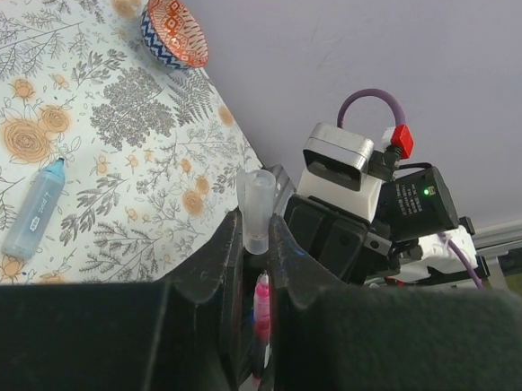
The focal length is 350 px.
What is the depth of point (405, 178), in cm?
30.9
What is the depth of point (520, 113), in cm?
56.7
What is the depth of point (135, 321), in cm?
3.2
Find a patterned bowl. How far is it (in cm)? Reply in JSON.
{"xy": [172, 34], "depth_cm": 55.3}
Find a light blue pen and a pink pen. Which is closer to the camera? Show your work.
Light blue pen: at (23, 238), depth ~ 28.6 cm
Pink pen: at (261, 294), depth ~ 17.1 cm
Depths: 17.1 < 28.6
Closer to the camera: pink pen
